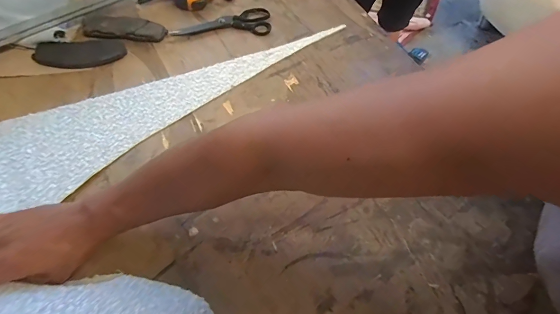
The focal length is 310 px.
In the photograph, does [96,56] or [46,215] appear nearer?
[46,215]

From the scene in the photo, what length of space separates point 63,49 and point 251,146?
506 mm

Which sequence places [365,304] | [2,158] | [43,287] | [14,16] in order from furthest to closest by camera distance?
1. [14,16]
2. [2,158]
3. [365,304]
4. [43,287]

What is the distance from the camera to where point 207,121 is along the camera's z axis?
1.663 ft

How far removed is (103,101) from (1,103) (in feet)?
0.499

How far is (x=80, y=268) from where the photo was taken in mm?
355

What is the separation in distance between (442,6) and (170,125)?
2401 millimetres

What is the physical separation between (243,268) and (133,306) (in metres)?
0.129

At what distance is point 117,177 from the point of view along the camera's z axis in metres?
0.436

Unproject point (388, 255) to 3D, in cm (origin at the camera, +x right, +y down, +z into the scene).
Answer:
(14.7, 13.4, 41.7)

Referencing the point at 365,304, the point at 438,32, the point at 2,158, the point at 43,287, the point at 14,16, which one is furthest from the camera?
the point at 438,32

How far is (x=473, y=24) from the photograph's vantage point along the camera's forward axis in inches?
88.60

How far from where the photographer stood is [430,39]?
2159mm

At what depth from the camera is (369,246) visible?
0.422 meters

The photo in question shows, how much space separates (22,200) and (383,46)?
2.192 ft

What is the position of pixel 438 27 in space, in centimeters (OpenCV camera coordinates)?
(111.8, -91.4, 216.1)

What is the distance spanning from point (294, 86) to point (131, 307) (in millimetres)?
416

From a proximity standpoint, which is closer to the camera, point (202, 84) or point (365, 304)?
point (365, 304)

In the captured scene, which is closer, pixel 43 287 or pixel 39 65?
pixel 43 287

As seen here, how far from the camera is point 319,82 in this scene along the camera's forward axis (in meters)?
0.571

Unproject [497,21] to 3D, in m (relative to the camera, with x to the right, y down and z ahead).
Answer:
(1.321, -0.827, 1.865)

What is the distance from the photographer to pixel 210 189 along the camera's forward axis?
0.298m

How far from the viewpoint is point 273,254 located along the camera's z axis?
1.327 ft
